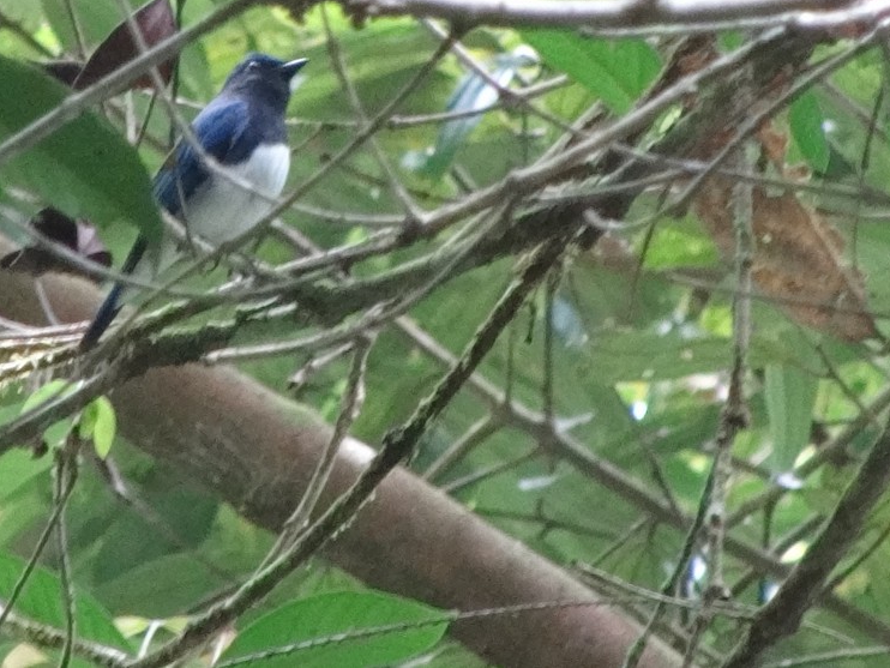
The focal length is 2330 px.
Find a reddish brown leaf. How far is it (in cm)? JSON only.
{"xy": [789, 252], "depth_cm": 99.4}
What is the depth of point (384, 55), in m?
1.090
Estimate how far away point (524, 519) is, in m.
1.144
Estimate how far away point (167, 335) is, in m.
0.878
